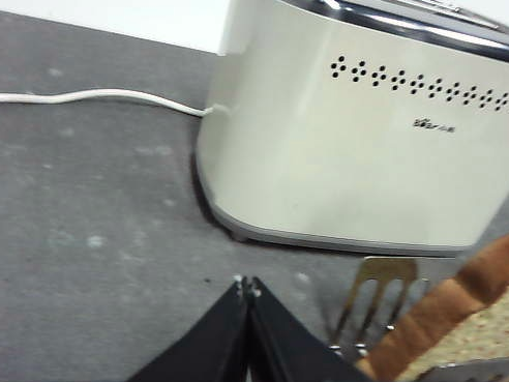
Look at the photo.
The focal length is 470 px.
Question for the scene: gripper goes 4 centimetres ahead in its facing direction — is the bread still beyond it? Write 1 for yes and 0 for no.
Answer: 1
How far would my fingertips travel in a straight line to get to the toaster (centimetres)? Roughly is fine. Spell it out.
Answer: twenty-one centimetres
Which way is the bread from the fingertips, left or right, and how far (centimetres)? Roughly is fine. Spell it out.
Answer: right ten centimetres
